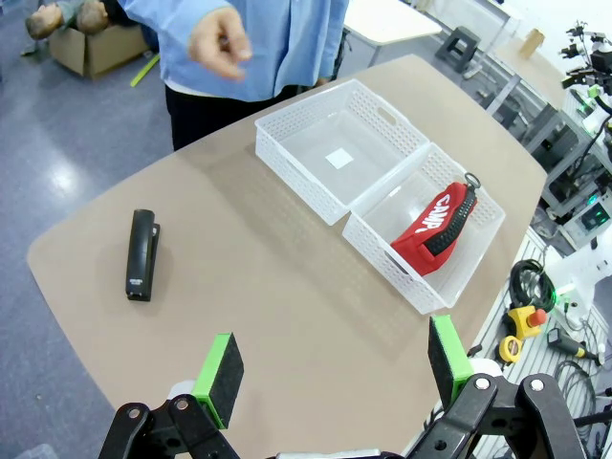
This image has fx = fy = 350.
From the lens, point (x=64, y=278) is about 41 centimetres away.
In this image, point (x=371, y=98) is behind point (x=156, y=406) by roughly 32 centimetres.
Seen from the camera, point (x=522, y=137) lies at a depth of 233 centimetres.
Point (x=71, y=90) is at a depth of 169 centimetres.
